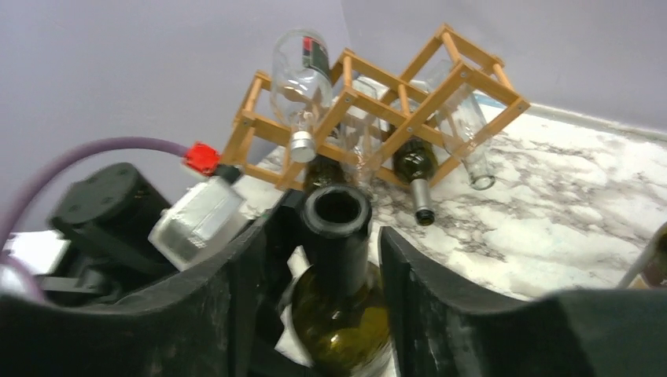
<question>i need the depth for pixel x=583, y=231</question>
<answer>48.9 centimeters</answer>
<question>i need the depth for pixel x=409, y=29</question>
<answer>78.0 centimeters</answer>
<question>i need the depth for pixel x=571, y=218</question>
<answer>50.7 centimeters</answer>
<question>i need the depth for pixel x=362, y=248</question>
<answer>16.1 centimeters</answer>
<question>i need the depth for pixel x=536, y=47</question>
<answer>62.0 centimeters</answer>
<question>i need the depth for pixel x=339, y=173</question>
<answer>56.4 centimeters</answer>
